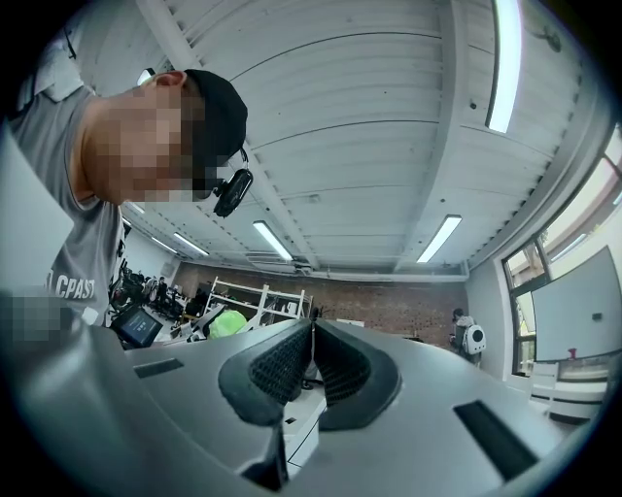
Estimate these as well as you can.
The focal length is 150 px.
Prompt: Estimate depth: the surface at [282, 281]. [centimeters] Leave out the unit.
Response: 407.8

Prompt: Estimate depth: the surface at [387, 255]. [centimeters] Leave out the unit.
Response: 270.9

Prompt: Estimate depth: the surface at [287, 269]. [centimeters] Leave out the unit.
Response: 381.1

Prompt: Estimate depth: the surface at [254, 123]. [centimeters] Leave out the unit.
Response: 113.3

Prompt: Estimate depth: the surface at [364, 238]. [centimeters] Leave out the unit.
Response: 251.0

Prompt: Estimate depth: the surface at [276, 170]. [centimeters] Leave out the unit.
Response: 161.2

